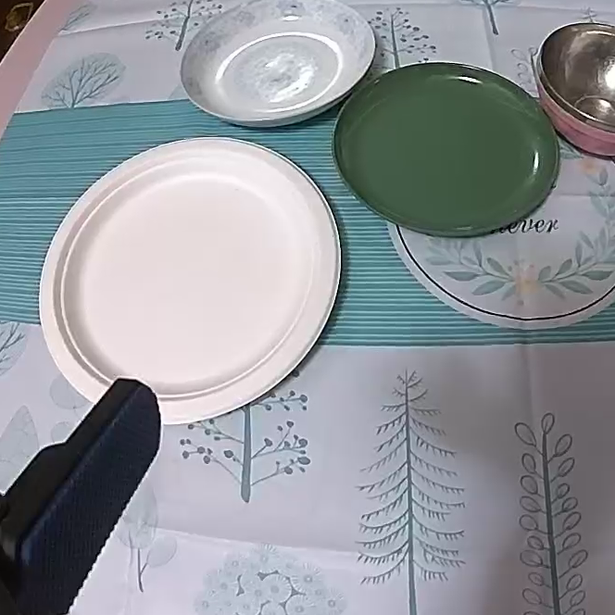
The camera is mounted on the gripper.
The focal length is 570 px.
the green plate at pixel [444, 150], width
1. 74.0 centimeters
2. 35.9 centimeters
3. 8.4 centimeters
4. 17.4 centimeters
4
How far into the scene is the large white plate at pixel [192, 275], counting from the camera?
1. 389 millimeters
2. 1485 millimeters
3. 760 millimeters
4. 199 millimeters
1
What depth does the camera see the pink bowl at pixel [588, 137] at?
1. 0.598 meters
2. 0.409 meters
2
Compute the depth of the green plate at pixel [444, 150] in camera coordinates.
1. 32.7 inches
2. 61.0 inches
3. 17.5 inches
3
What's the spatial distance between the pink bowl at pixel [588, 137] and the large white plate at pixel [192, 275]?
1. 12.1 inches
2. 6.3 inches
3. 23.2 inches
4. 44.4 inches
1
